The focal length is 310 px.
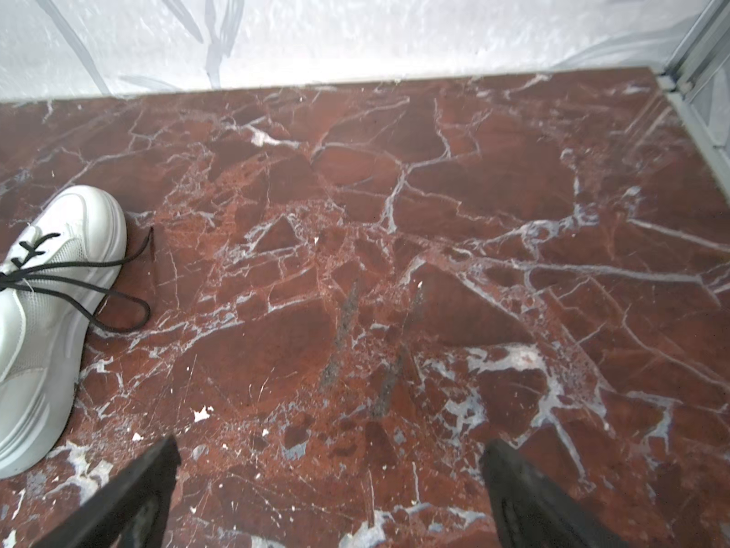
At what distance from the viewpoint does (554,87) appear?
38.0 centimetres

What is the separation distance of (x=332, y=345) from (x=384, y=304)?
0.174ft

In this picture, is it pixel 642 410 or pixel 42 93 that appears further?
pixel 42 93

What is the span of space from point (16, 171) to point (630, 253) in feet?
2.283

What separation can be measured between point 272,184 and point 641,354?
336 mm

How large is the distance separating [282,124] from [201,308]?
23.9cm

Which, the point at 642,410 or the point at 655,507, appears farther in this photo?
the point at 642,410

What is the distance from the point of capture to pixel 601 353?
23.7 cm

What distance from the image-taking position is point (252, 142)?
0.362 m

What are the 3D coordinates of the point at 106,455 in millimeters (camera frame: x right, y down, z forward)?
(-189, 125, 202)

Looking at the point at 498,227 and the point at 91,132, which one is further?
the point at 91,132

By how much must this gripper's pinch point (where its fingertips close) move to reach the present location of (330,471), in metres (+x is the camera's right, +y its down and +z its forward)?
(-0.011, 0.070, 0.108)

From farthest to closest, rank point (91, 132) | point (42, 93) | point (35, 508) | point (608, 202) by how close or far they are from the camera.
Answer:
point (42, 93) > point (91, 132) > point (608, 202) > point (35, 508)

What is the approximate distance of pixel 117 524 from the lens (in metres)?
0.061

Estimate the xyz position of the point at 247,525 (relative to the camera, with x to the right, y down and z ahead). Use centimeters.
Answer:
(-7.5, 14.9, 18.6)

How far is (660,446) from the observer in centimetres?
21.0

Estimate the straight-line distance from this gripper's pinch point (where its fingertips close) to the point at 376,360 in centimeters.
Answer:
14.4

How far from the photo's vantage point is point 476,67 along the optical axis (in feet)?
1.430

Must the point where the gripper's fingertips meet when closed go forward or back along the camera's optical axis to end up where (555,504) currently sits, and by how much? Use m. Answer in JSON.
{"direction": "back", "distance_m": 0.021}

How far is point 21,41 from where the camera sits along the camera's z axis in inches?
16.24

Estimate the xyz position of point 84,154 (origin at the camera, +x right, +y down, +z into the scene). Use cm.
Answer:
(-37.9, -15.2, 37.1)

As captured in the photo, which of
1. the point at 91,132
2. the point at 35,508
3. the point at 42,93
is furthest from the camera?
the point at 42,93

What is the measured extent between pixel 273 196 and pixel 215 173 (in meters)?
0.085

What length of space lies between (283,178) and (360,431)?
248 mm

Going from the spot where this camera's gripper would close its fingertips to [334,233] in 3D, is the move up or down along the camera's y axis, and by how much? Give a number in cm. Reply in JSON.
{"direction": "up", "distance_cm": 8.7}

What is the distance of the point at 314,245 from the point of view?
0.288 metres

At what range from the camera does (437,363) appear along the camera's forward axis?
23.4 cm
